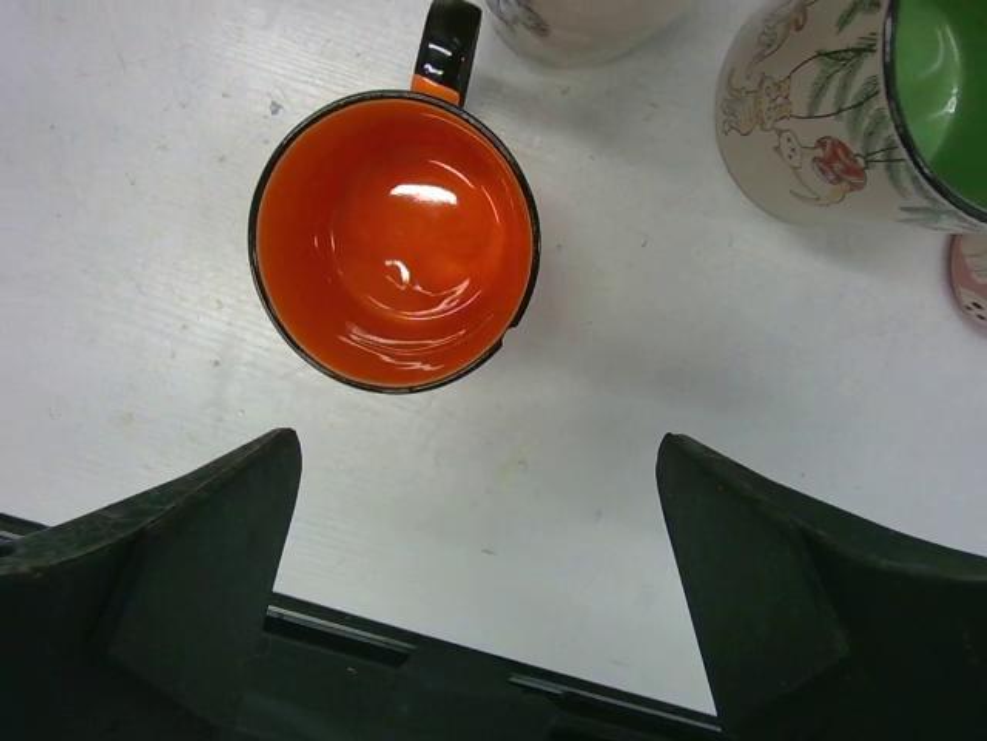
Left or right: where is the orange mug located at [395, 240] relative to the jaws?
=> The answer is left.
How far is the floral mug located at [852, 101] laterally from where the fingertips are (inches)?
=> About 4.0 in right, I think.
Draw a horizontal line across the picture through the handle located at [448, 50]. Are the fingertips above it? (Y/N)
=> N.
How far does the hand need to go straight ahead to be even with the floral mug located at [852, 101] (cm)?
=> 7.9 cm.
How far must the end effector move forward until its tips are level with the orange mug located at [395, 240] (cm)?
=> Roughly 12.4 cm.
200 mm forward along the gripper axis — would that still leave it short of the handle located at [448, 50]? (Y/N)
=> N
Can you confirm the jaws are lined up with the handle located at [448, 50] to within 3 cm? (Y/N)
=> N
